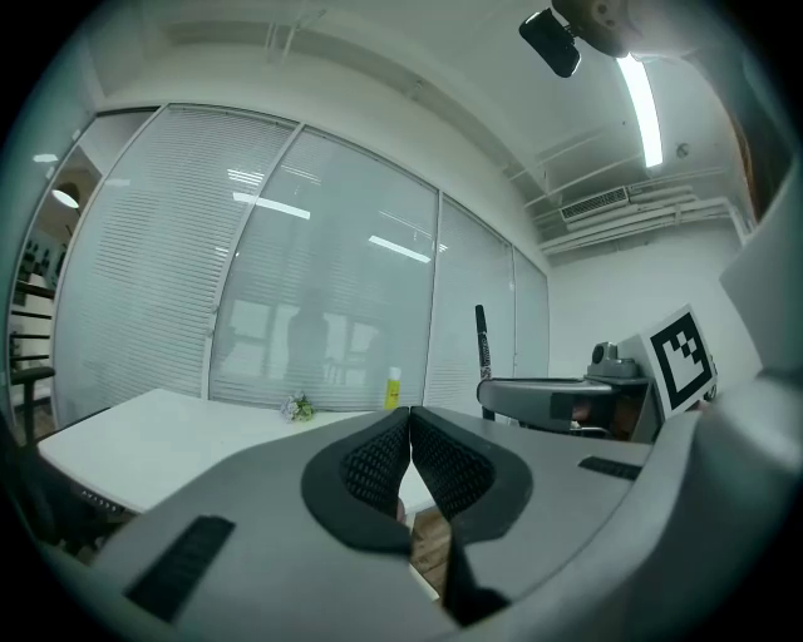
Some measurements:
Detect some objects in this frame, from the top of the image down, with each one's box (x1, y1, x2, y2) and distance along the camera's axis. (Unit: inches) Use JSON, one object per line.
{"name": "yellow bottle", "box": [384, 367, 402, 410], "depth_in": 33.0}
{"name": "small flower bouquet", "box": [280, 391, 315, 423], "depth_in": 24.7}

